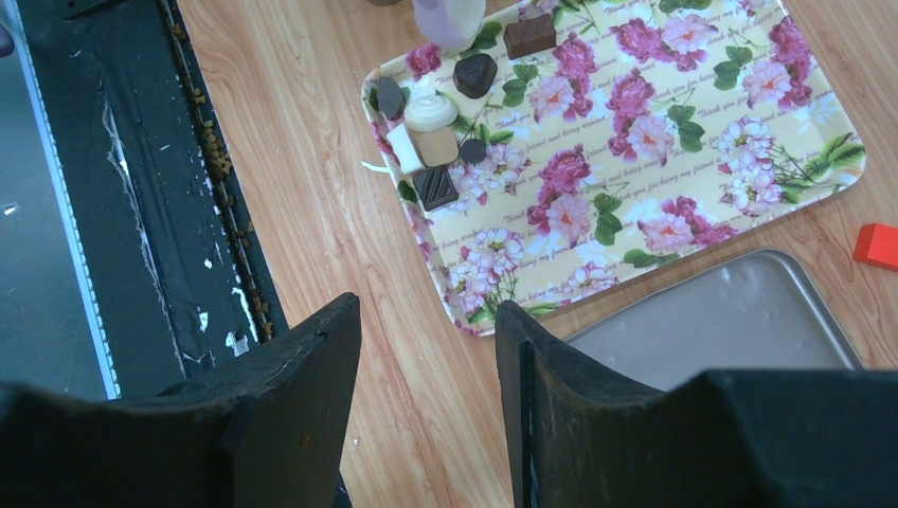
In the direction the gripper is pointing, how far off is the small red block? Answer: 4 inches
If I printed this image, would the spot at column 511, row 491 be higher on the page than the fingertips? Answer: no
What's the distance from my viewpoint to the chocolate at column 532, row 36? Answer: 13 inches
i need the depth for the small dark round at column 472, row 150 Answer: 13 inches
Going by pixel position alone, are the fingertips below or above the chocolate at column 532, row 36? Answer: below
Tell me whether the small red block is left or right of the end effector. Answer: right
